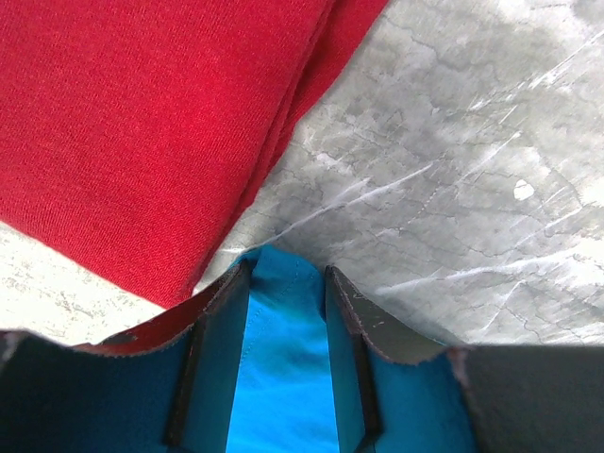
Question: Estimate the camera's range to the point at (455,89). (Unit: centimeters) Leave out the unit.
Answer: 11.5

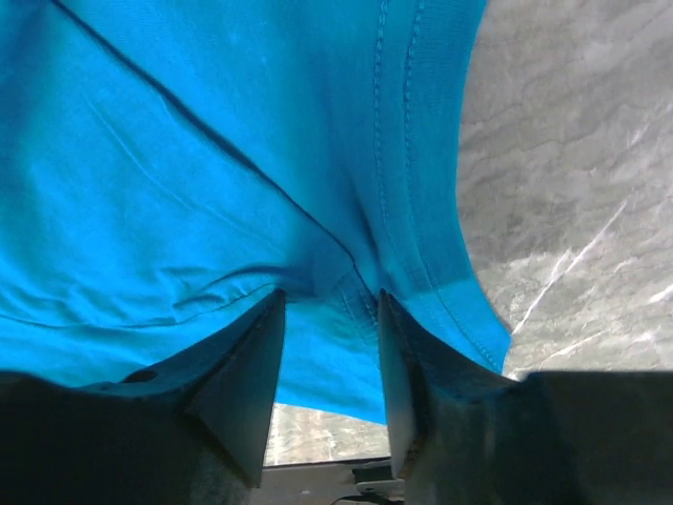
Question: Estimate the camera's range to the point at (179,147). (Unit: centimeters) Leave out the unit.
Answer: 11.2

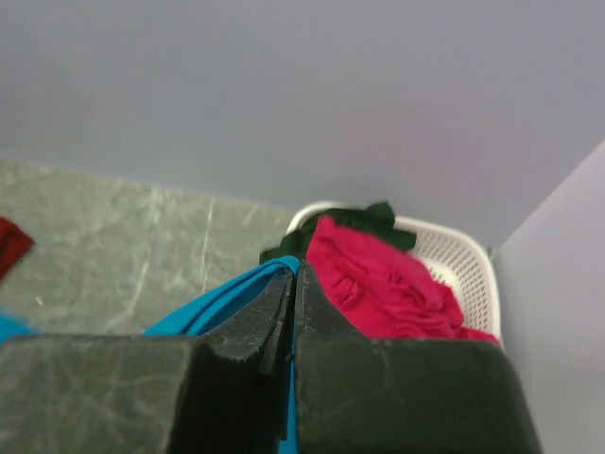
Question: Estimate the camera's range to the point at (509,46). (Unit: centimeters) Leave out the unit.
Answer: 46.0

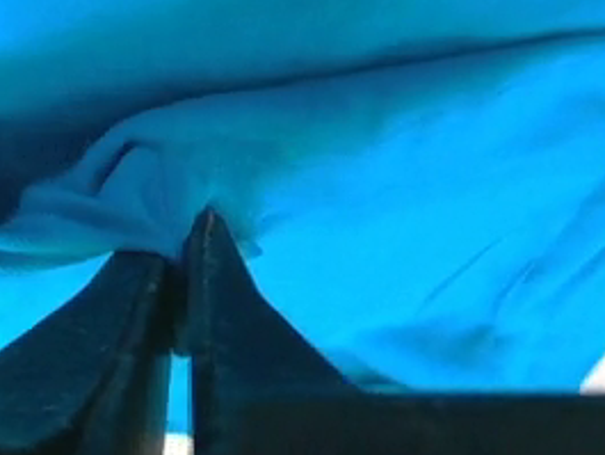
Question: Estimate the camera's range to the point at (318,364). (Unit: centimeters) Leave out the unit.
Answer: 8.8

